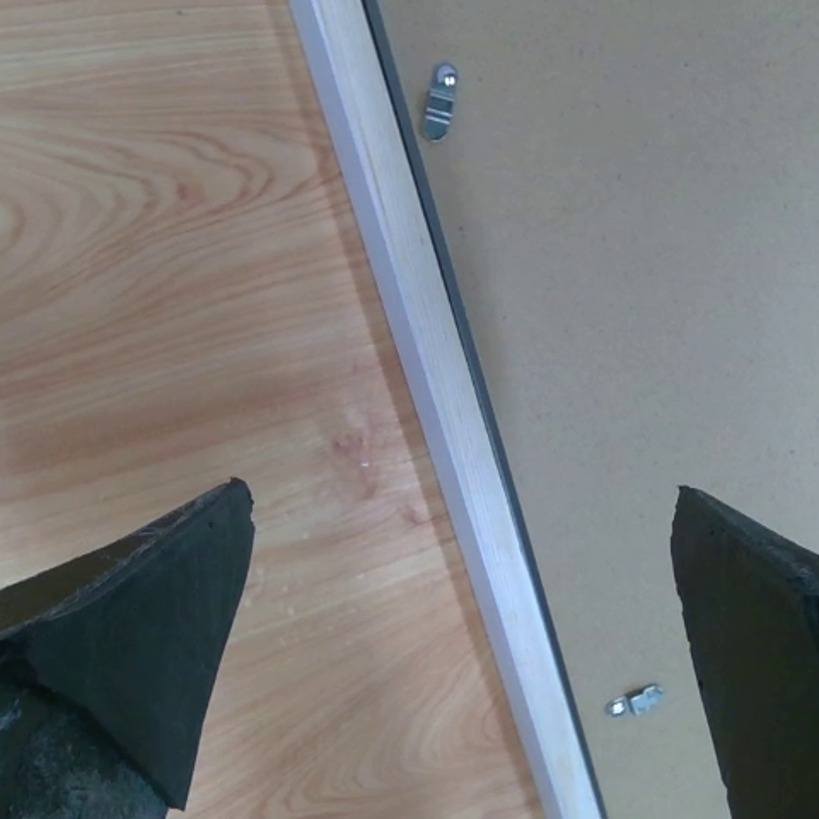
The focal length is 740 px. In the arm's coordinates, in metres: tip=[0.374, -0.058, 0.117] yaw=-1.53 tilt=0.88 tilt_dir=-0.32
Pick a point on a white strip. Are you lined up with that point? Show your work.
White strip: at (338, 43)
Spot straight below the gripper: (331, 440)
Offset right in the picture ≈ -0.005 m
Offset up in the picture ≈ 0.119 m
Picture right, in the arm's axes = (cos(yaw), sin(yaw)) = (cos(-1.53), sin(-1.53)) = (0.041, -0.999)
Picture up, in the arm's axes = (-sin(yaw), cos(yaw)) = (0.999, 0.041)
Move = offset right × picture right + offset up × picture up = -0.005 × (0.041, -0.999) + 0.119 × (0.999, 0.041) = (0.119, 0.010) m
New position = tip + move = (0.374, -0.058) + (0.119, 0.010) = (0.493, -0.048) m
Length of the move = √(0.119² + 0.010²) = 0.119 m
Lined up (within 0.02 m)? 0.119 ≥ 0.02, so no
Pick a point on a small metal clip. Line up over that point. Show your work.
Small metal clip: at (444, 77)
Spot straight below the gripper: (331, 440)
Offset right in the picture ≈ 0.033 m
Offset up in the picture ≈ 0.119 m
Picture right, in the arm's axes = (cos(yaw), sin(yaw)) = (cos(-1.53), sin(-1.53)) = (0.041, -0.999)
Picture up, in the arm's axes = (-sin(yaw), cos(yaw)) = (0.999, 0.041)
Move = offset right × picture right + offset up × picture up = 0.033 × (0.041, -0.999) + 0.119 × (0.999, 0.041) = (0.120, -0.028) m
New position = tip + move = (0.374, -0.058) + (0.120, -0.028) = (0.494, -0.086) m
Length of the move = √(0.120² + (-0.028)²) = 0.123 m
Lined up already (within 0.02 m)? 0.123 ≥ 0.02, so no
